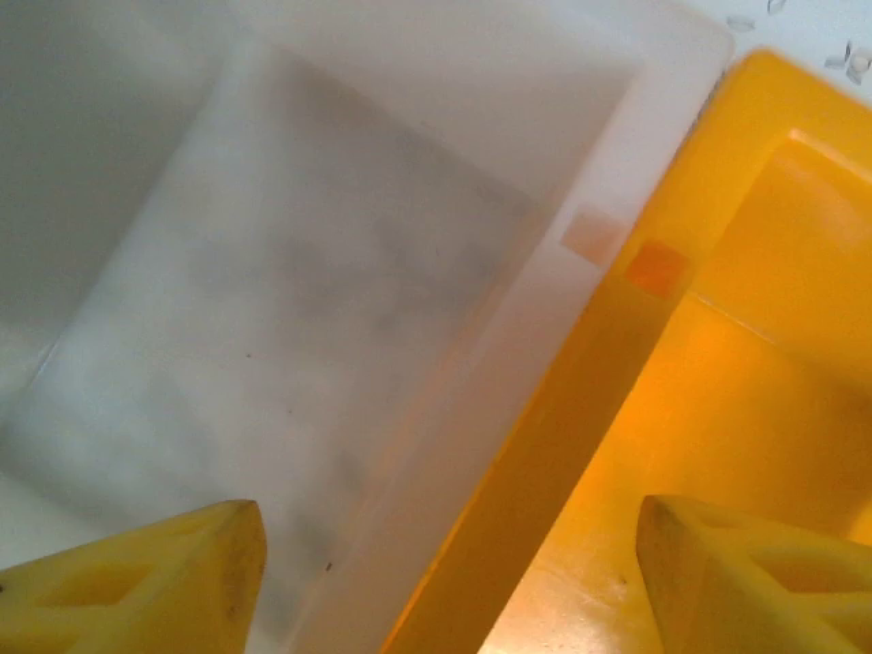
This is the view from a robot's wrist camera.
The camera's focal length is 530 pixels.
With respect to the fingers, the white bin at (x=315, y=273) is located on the left.
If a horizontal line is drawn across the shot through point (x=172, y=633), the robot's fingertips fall above it.
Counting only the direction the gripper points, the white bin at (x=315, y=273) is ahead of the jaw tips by 2.9 inches.
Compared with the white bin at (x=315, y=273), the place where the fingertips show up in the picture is lower.
